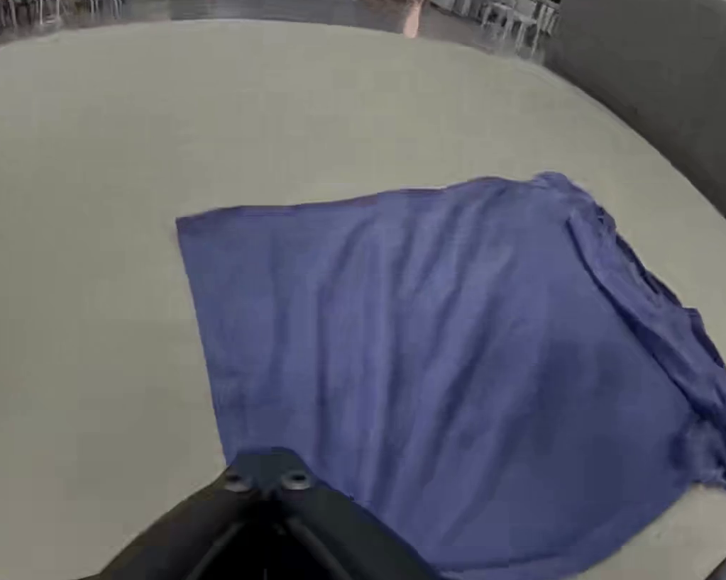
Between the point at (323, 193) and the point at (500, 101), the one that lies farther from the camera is the point at (500, 101).
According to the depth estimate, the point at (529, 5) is 5.165 m from the camera.
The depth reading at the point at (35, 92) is 0.527 m.
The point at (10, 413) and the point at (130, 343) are 0.108 m apart.
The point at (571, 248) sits 0.466 m from the camera.
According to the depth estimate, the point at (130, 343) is 0.265 m from the camera.
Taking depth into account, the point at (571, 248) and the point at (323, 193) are 0.309 m apart.
